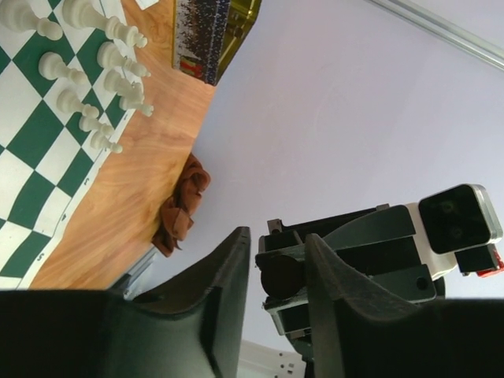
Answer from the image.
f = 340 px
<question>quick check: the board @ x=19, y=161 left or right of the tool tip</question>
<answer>left</answer>
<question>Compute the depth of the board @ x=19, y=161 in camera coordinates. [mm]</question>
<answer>about 210 mm</answer>
